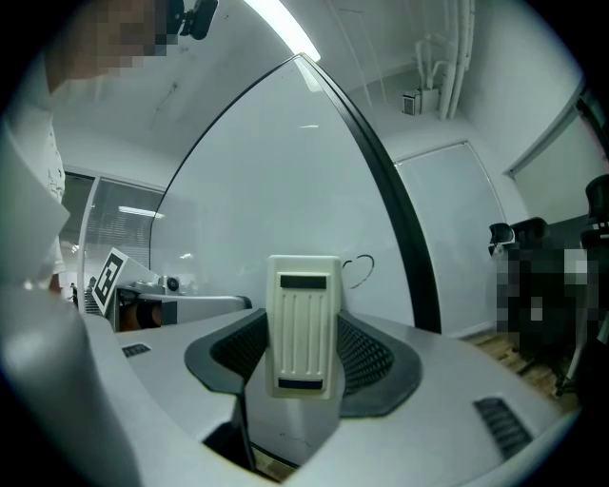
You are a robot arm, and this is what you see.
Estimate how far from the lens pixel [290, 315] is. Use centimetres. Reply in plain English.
The distance between the lens and pixel [290, 315] is 8.8 cm.
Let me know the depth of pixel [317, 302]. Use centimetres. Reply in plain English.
Pixel [317, 302] sits 8.9 cm from the camera.
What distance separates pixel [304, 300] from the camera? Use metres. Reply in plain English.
The camera sees pixel [304, 300] at a depth of 0.090 m.
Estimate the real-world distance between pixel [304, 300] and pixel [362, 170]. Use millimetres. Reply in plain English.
Between pixel [304, 300] and pixel [362, 170], the distance is 117 mm.
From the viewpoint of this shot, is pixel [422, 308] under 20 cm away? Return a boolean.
True
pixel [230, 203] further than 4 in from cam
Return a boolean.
True
